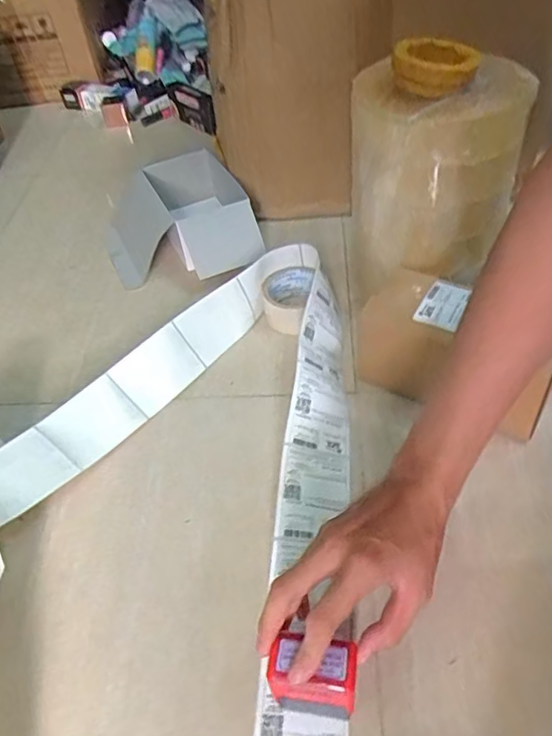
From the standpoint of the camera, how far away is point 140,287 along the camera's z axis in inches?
34.78

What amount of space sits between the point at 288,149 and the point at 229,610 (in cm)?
65.7

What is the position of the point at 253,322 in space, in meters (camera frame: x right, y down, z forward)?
(-0.031, -0.063, 0.797)

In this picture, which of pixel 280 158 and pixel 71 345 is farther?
pixel 280 158

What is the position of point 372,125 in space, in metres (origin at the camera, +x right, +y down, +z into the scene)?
(0.099, -0.246, 0.587)

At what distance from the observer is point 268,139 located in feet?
2.843

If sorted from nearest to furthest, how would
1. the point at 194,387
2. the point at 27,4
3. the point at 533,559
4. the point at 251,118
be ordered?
the point at 533,559
the point at 194,387
the point at 251,118
the point at 27,4

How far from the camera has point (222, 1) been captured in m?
0.759

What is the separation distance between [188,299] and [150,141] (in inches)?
24.56

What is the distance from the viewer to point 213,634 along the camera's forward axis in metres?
0.522

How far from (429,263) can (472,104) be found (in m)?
0.176

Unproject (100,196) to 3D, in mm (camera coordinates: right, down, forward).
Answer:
(-337, -330, 1107)

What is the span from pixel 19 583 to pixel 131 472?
152 mm

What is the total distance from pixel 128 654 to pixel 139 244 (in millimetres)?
678

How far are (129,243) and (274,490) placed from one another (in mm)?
561

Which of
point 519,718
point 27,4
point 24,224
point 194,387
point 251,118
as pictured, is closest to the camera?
point 519,718

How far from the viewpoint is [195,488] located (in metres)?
0.630

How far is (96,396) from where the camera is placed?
2.239ft

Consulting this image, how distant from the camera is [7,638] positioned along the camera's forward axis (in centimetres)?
53.6

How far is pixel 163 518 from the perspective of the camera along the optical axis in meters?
0.605

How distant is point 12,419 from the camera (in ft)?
2.411

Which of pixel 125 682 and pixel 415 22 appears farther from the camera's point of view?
pixel 415 22

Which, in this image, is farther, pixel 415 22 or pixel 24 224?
pixel 24 224
